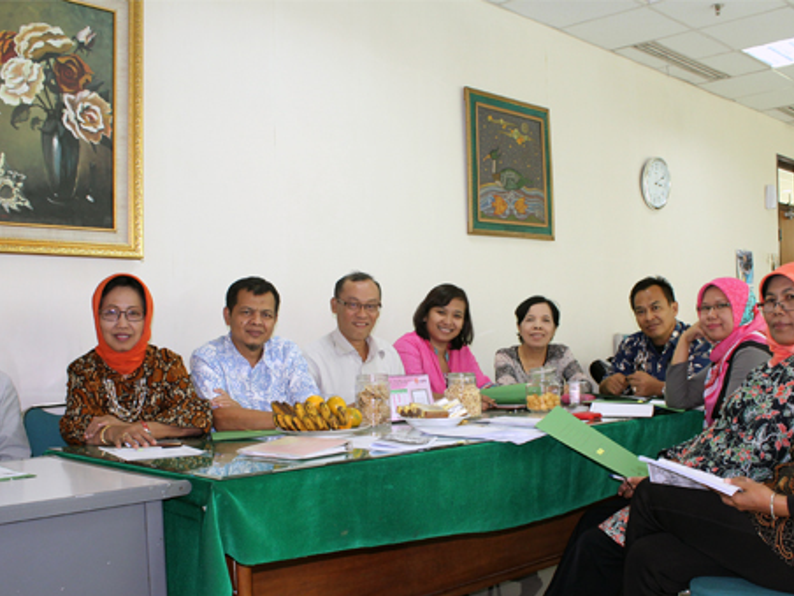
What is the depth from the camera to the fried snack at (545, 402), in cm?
282.0
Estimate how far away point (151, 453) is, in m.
1.980
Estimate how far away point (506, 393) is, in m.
2.994
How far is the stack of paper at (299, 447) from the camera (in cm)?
189.6
